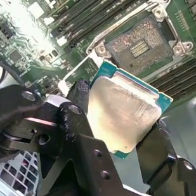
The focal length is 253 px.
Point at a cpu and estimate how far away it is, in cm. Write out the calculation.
Pixel: (126, 119)
Edge pixels: (89, 94), (149, 129)
Apparent size = √((149 - 89)² + (129 - 94)²) = 69 px
Physical size ≈ 4.1 cm
Distance from the camera = focal length · physical size / apparent size = 253 · 4.1 / 69 = 15.0 cm
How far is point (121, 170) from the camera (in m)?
0.299
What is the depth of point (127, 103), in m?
0.138
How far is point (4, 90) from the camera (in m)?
0.099
